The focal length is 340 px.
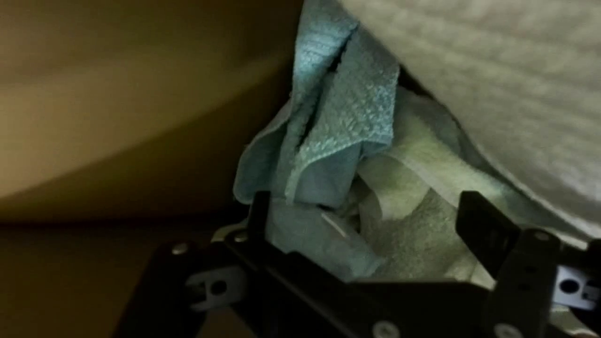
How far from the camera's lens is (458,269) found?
0.212m

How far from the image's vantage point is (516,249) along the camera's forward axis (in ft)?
0.341

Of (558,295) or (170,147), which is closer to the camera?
(558,295)

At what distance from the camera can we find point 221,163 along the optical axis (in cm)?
25.5

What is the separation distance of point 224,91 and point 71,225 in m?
0.126

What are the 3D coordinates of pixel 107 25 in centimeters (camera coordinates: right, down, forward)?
(-9.0, -6.7, 15.9)

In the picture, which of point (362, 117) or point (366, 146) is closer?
point (362, 117)

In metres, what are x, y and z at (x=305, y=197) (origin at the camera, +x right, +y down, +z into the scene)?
(0.002, 0.017, 0.209)

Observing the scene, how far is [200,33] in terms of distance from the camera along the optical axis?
18.8cm

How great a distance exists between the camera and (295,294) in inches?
3.29

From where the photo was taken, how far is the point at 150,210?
245 millimetres

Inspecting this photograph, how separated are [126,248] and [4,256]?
0.200ft

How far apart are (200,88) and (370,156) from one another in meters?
0.117

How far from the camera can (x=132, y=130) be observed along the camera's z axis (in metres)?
0.192

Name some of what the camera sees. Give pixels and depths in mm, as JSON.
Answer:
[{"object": "light-blue terry towel", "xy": [351, 112], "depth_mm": 195}]

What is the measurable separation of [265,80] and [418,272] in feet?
0.541

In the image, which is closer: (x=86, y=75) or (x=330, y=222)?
(x=86, y=75)

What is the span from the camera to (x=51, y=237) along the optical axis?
0.197 metres
